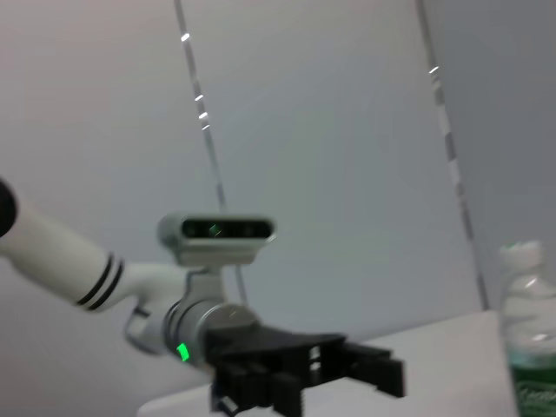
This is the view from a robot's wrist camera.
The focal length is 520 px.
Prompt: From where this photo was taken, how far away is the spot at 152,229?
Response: 824 millimeters

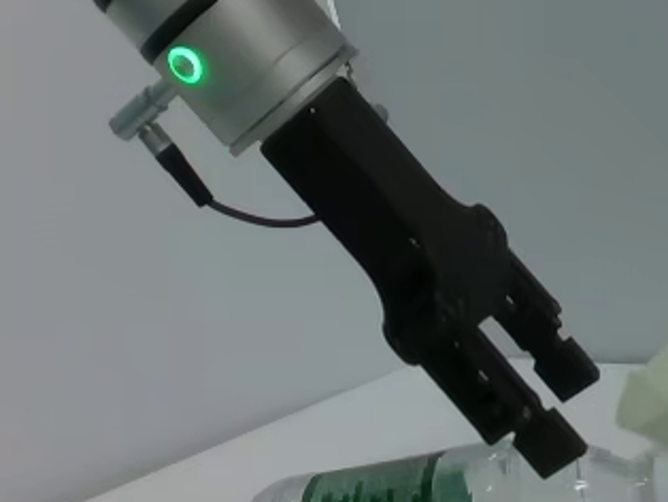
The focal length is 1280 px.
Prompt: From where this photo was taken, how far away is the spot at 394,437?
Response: 784 millimeters

